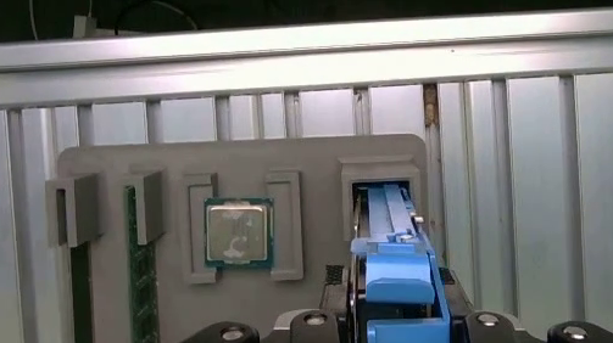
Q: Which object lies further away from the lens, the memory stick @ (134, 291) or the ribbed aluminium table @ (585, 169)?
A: The farther one is the ribbed aluminium table.
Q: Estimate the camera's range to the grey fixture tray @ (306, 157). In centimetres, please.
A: Its depth is about 27 centimetres.
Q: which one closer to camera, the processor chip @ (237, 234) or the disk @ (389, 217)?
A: the disk
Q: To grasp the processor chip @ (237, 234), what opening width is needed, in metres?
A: I'd put it at 0.04 metres.
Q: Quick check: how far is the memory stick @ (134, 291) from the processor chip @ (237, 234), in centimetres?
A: Looks like 6 centimetres.
